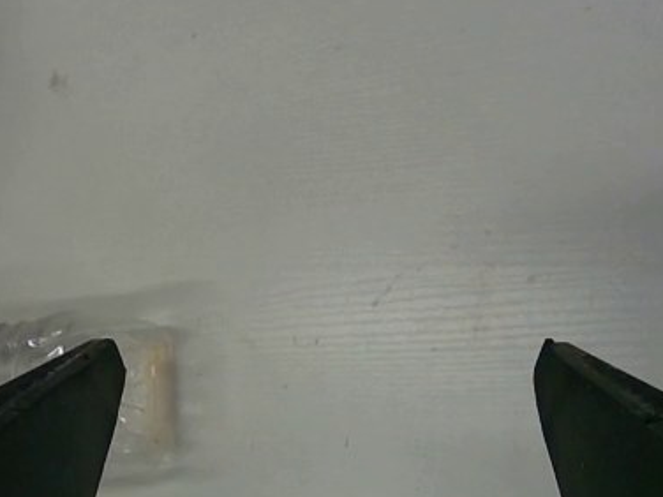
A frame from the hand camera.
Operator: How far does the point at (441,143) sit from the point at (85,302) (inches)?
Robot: Roughly 9.0 inches
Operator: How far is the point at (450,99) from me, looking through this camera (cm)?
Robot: Roughly 34.5 centimetres
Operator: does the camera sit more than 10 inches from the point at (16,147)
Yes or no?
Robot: Yes
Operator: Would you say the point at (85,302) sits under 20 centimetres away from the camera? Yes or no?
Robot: No
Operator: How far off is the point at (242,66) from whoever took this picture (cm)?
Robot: Roughly 40.0 centimetres
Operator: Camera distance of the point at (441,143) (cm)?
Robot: Roughly 34.2 centimetres
